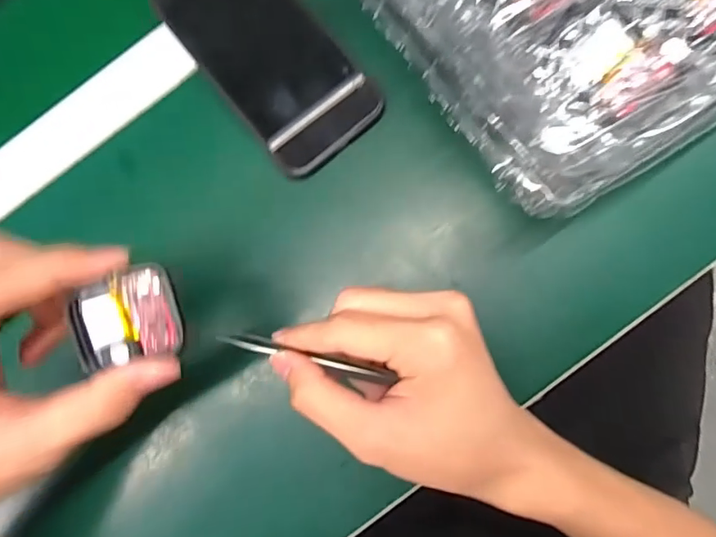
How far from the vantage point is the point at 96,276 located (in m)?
0.196

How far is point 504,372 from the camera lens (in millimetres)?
302

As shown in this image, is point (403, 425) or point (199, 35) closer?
point (403, 425)

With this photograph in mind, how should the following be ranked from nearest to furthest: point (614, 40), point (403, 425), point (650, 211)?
1. point (614, 40)
2. point (403, 425)
3. point (650, 211)

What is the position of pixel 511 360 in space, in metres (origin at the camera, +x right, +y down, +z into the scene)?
(0.092, 0.054, 0.302)

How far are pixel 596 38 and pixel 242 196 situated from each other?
8.47 inches

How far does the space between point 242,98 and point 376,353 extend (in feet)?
0.616

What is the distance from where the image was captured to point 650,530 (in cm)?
28.4

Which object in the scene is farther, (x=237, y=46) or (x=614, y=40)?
(x=237, y=46)

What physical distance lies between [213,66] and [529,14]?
202 millimetres

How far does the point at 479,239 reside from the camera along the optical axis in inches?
12.02

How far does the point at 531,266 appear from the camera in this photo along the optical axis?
0.305m

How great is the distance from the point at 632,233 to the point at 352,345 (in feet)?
0.622

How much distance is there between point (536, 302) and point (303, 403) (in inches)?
6.07

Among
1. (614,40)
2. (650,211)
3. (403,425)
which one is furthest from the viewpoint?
(650,211)

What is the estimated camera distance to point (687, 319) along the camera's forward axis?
50.3 centimetres

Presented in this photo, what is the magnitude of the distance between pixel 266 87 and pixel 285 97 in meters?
0.014

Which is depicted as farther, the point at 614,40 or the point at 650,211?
the point at 650,211

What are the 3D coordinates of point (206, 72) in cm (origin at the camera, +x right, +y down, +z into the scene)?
(-9.9, -12.8, 32.3)

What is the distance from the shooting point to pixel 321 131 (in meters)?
0.316

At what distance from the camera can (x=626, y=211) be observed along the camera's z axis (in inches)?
11.93

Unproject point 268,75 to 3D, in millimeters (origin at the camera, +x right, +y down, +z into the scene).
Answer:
(-56, -122, 314)

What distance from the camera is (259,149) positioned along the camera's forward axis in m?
0.320
